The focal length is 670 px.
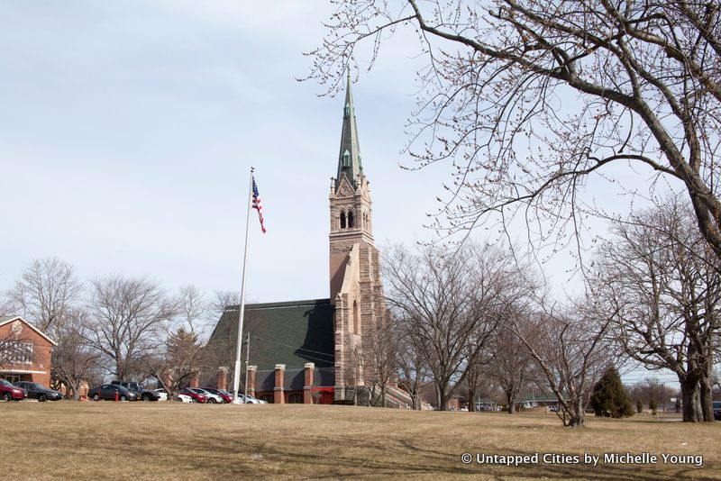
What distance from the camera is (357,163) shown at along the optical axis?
260 feet

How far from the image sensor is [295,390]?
67375 millimetres

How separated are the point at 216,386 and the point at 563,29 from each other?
2473 inches

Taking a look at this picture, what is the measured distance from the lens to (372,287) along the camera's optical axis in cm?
7294

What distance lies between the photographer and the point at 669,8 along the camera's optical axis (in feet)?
27.3

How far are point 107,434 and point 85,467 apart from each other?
12.7 feet

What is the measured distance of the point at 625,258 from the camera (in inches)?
1029

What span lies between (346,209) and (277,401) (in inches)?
906

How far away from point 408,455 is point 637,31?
23.4 feet

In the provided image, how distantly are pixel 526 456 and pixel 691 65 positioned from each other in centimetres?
655

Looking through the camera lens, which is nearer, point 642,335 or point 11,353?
point 642,335

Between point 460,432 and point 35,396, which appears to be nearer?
point 460,432

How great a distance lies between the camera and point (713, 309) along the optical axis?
22844 mm

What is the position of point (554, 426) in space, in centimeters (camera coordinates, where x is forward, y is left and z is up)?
(1847, -534, -512)

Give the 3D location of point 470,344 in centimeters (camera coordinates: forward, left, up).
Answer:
(4406, -725, -683)

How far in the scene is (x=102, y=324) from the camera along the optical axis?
61.2 metres

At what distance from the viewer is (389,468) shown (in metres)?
9.50

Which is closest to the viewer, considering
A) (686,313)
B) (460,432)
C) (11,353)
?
(460,432)

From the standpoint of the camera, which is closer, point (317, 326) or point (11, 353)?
point (11, 353)

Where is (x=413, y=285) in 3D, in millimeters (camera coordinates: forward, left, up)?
(46469, -3650, -3089)

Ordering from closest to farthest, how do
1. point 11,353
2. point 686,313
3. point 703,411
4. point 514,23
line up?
point 514,23
point 686,313
point 703,411
point 11,353

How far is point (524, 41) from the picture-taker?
28.9 ft

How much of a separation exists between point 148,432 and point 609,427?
13090mm
